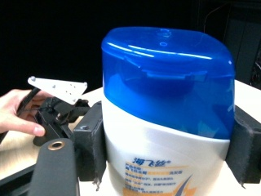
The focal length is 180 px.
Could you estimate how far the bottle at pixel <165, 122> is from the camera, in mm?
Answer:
62 mm
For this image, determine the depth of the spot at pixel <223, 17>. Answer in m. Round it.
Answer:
1.13 m
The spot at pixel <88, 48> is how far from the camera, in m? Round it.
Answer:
0.93 m
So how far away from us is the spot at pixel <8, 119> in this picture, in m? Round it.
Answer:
0.30 m
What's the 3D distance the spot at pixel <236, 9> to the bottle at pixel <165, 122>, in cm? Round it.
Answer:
131 cm
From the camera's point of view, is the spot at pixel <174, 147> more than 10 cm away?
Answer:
no
